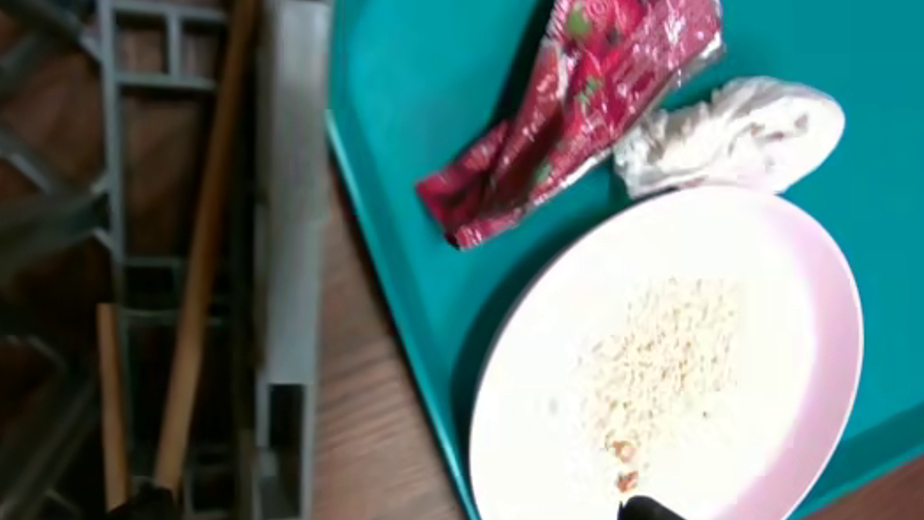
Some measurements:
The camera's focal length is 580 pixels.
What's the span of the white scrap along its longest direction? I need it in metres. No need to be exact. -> About 0.08 m.
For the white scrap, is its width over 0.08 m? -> No.
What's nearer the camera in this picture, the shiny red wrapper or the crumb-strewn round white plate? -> The shiny red wrapper.
